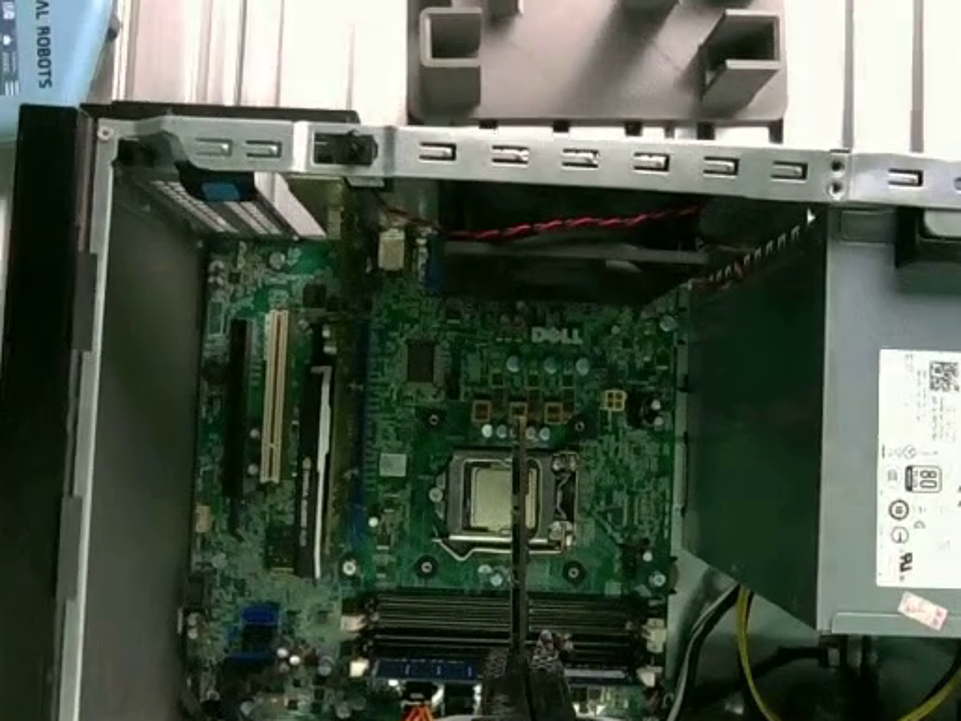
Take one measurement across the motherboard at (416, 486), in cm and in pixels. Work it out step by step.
Physical size ≈ 24.5 cm
Opposite edges: (197, 474), (675, 501)
Size in pixels = √((675 − 197)² + (501 − 474)²) = 479 px
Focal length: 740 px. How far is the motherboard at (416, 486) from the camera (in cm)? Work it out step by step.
Depth = focal length × physical size ÷ size in pixels = 740 × 24.5 ÷ 479 = 37.8 cm
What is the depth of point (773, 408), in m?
0.282
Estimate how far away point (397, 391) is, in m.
0.382
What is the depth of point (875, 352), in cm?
24.3
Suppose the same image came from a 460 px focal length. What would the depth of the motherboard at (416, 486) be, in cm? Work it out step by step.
Depth = focal length × physical size ÷ size in pixels = 460 × 24.5 ÷ 479 = 23.5 cm
